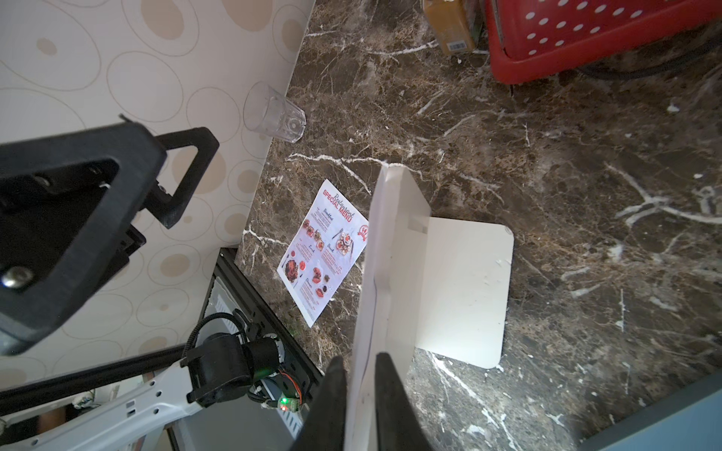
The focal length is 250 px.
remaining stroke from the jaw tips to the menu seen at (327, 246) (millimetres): 314
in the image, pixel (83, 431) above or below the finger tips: below
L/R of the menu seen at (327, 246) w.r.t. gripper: left
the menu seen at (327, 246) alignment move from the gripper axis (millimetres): 59 left / 141 down
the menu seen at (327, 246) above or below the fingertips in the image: above
